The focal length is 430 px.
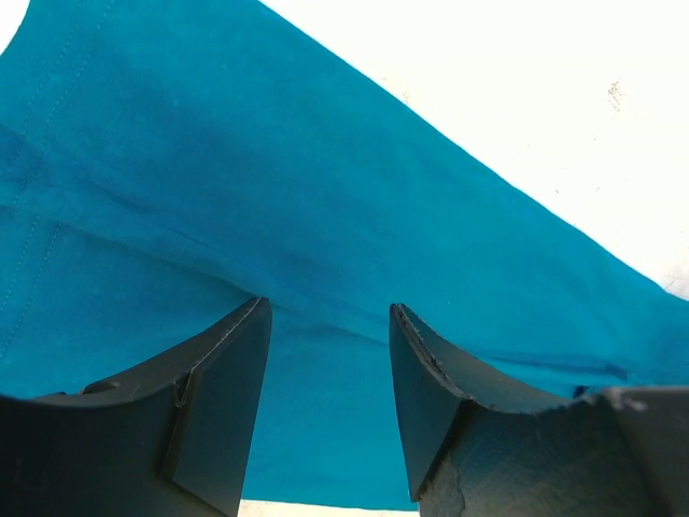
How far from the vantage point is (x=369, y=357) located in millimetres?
233

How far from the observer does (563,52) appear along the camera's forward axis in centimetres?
22.5

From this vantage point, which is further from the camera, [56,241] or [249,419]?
[56,241]

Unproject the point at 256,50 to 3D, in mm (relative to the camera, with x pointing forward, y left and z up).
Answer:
(161, 33, 82)

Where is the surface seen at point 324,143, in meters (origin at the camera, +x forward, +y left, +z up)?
(0.184, 0.008, 0.052)

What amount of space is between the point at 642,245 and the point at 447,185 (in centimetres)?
19.4

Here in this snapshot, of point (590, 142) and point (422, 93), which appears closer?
point (422, 93)

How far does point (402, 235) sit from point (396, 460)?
15.0 cm

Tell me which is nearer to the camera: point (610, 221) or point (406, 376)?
point (406, 376)

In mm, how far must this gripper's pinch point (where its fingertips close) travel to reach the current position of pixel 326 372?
85

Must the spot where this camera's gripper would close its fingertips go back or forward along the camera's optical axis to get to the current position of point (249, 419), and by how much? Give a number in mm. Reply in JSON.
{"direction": "back", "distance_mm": 26}

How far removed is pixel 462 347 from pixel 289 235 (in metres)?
0.137

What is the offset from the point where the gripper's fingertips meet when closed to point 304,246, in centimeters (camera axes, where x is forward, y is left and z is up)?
(4.6, 1.3, 2.5)

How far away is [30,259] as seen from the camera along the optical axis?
15.2 centimetres

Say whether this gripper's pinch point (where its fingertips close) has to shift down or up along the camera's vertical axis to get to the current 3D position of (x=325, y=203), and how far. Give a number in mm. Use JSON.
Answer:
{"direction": "up", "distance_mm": 45}

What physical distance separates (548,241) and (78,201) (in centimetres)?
25.2

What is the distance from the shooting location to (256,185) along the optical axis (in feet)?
0.584

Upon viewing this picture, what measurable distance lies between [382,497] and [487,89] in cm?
25.1

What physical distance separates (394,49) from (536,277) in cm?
16.7

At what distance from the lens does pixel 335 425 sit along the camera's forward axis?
0.782 feet

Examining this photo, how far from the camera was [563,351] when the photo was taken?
0.308 meters

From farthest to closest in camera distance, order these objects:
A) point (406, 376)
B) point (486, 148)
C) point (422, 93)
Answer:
point (486, 148), point (422, 93), point (406, 376)

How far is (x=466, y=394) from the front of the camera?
0.071m

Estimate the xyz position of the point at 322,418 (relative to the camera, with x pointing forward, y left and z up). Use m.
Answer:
(0.233, 0.011, -0.085)

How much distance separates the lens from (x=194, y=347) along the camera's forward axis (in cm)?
9.8

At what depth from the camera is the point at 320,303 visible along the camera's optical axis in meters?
0.208

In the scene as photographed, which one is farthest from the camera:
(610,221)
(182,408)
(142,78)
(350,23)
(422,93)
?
(610,221)
